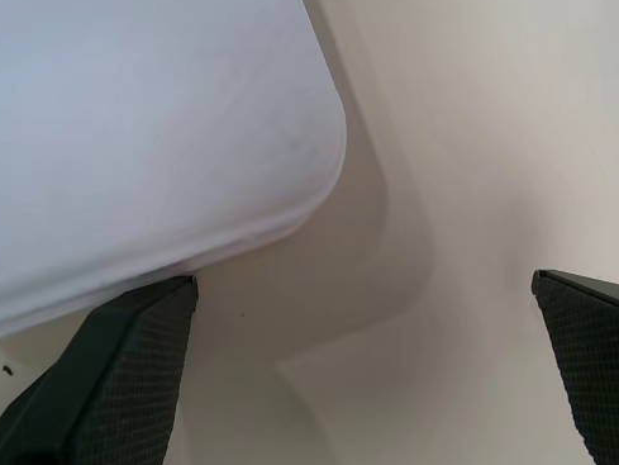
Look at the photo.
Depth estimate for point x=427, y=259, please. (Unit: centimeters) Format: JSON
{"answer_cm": 11}
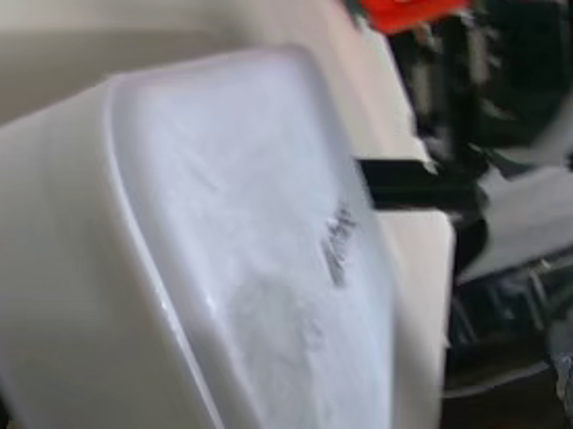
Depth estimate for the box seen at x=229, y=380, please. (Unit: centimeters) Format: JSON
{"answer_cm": 8}
